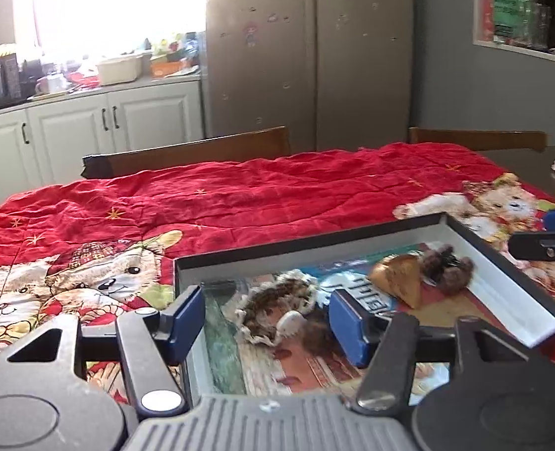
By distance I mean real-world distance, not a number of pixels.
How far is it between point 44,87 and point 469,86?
2.023 metres

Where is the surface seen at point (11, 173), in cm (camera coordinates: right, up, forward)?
(-143.4, 26.2, 160.1)

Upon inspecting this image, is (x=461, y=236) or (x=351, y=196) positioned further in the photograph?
(x=351, y=196)

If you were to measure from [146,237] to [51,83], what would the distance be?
5.420 feet

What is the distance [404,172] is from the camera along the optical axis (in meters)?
0.611

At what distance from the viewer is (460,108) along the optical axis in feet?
4.431

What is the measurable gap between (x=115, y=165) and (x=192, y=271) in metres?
0.493

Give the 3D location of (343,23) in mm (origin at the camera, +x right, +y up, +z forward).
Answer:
(276, 826, 1338)

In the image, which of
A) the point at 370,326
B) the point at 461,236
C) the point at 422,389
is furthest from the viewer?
the point at 461,236

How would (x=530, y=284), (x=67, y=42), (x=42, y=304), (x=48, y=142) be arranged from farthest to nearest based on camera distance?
(x=67, y=42), (x=48, y=142), (x=42, y=304), (x=530, y=284)

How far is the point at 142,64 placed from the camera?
1731 mm

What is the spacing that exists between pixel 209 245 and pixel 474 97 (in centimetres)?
130.2

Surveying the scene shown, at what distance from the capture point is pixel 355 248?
398mm

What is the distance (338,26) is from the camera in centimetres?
134.1

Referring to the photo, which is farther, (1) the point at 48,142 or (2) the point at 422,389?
(1) the point at 48,142

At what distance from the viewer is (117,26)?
1797 millimetres

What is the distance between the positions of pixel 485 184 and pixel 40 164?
1.933 metres

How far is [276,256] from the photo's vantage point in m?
0.377

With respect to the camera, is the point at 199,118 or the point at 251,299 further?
the point at 199,118

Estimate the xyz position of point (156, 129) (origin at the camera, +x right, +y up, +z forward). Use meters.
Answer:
(-0.598, 0.469, 1.708)

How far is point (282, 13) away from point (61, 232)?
3.962ft

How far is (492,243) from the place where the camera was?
1.370 ft

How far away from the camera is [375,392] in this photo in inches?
2.54
